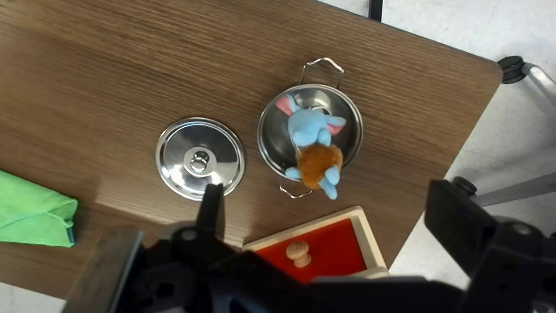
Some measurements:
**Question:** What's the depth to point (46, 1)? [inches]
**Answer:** 13.8 in from the camera.

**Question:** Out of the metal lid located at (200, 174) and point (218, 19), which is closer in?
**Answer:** Going with point (218, 19).

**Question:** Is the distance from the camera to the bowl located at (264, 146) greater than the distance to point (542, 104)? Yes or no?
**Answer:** No

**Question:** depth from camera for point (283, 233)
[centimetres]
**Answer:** I'd say 43.6 cm.

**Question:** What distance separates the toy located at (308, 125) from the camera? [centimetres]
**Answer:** Depth: 36.3 cm.

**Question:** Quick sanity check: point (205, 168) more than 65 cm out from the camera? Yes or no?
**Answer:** No

